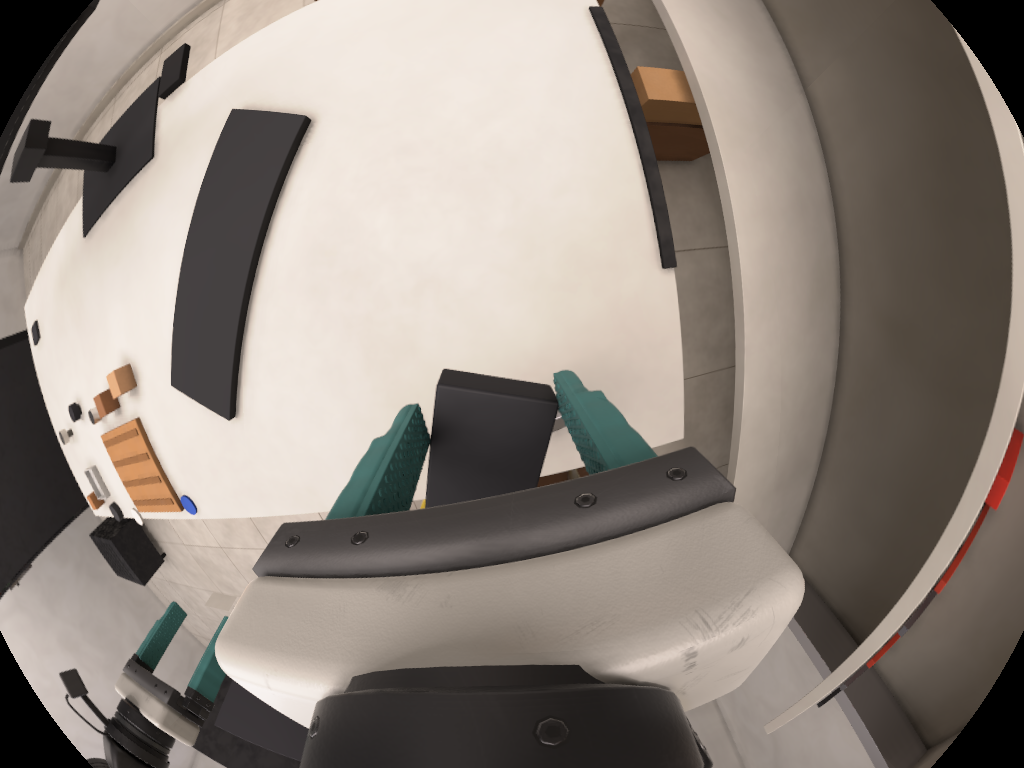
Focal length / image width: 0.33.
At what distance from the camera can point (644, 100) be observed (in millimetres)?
512

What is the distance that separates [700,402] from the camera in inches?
50.48

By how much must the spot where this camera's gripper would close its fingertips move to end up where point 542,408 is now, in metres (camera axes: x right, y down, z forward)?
(0.028, 0.000, -0.007)

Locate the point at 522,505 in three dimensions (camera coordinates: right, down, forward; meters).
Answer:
(0.002, 0.026, 0.069)

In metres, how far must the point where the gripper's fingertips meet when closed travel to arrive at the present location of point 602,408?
0.074

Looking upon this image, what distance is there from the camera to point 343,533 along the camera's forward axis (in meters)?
0.069

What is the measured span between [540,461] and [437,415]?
0.063m

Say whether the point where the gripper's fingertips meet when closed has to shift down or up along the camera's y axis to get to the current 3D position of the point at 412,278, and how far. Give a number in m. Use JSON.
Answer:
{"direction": "up", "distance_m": 0.135}

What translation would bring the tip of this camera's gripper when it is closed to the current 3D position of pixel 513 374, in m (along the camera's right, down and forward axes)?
(0.014, -0.025, 0.232)

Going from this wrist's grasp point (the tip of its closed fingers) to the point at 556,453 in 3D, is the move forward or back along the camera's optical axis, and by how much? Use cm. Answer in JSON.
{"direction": "forward", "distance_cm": 27.1}

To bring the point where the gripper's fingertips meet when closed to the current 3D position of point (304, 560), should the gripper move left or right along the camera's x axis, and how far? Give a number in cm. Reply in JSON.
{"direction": "left", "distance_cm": 3.5}

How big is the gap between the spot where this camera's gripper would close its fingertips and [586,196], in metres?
0.303

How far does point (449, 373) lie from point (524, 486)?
0.078 m

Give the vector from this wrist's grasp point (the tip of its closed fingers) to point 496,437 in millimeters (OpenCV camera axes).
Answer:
(4, 16, -3)

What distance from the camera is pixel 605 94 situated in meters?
0.307

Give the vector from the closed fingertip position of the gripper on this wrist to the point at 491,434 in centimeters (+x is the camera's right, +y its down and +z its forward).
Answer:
(0.1, 1.4, -0.4)

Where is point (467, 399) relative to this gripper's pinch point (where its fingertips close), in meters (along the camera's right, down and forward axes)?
(-0.011, -0.005, -0.012)

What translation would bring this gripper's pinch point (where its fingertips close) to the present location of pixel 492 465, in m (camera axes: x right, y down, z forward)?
(0.001, 0.033, 0.003)

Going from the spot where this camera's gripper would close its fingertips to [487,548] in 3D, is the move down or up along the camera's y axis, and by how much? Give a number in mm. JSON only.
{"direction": "down", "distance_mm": 18}

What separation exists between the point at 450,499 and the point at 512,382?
7.9cm
